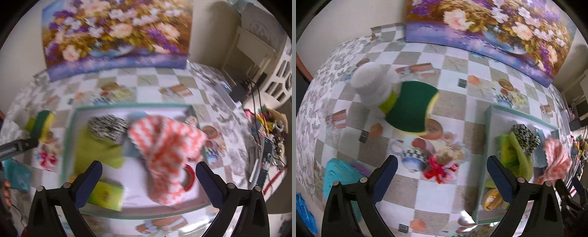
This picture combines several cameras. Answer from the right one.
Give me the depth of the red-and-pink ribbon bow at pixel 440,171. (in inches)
approx. 6.5 in
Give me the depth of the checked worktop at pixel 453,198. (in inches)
approx. 6.7 in
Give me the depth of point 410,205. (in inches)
approx. 6.3 in
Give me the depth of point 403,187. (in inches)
approx. 6.6 in
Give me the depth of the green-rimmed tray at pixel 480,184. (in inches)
approx. 6.7 in
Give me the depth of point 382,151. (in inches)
approx. 7.2 in
